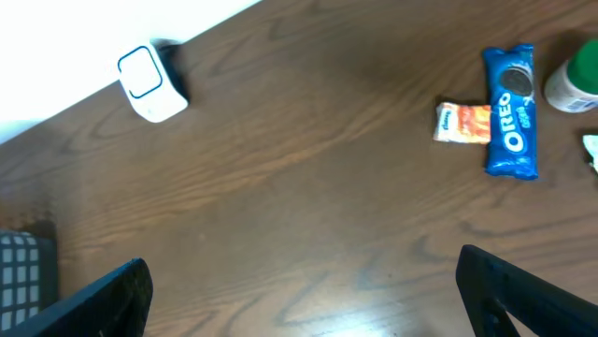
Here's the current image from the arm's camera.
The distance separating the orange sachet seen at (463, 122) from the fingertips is 17.0in.
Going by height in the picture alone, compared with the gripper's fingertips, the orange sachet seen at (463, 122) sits higher.
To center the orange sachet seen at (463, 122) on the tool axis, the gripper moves 9.4in to the right and 2.0in down.
